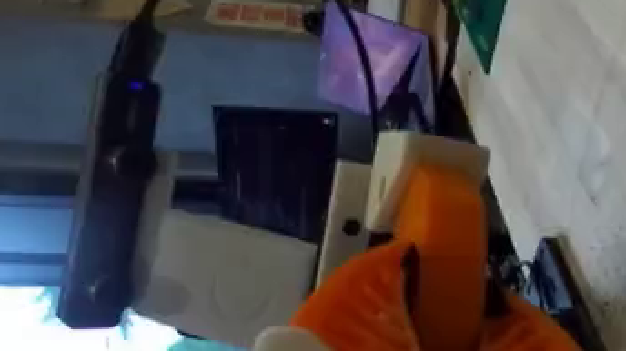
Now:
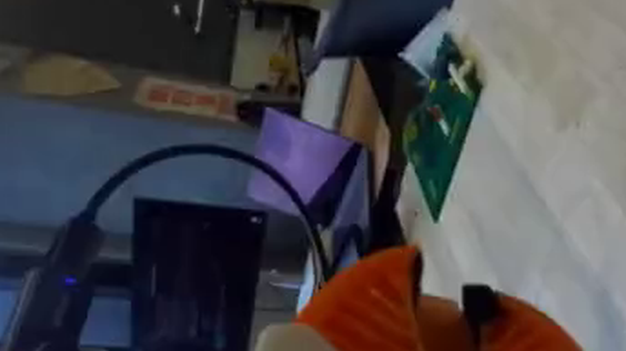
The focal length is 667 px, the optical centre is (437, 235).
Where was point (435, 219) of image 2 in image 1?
[487, 70]
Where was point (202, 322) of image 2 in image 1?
[287, 223]
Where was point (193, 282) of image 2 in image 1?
[275, 185]
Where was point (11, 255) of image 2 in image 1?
hidden
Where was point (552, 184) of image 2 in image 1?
out of view
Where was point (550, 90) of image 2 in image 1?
out of view
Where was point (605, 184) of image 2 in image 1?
out of view
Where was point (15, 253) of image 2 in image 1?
hidden
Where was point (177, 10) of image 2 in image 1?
out of view
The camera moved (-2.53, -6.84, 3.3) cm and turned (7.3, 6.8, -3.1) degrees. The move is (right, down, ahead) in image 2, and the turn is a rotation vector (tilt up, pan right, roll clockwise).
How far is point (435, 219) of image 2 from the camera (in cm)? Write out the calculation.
In image 1: (487, 70)
Lens distortion: small
Without the rotation = (487, 70) rotated by (-7.3, -6.8, 3.1) degrees = (414, 159)
Disparity in y = 159 - 219 = -60 px
Pixels from centre = 159 - 235 = -76 px
Depth = (focal length * move down - pixels from centre * move ahead) / disparity = (667 * (-6.84) - (-76) * 3.3) / (-60) = (-4562.28 - (-250.8)) / (-60) = -4311.48 / (-60) = 71.9 cm
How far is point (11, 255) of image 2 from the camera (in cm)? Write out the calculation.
In image 1: hidden, so can't triangulate
Depth by eye: about 291.7 cm
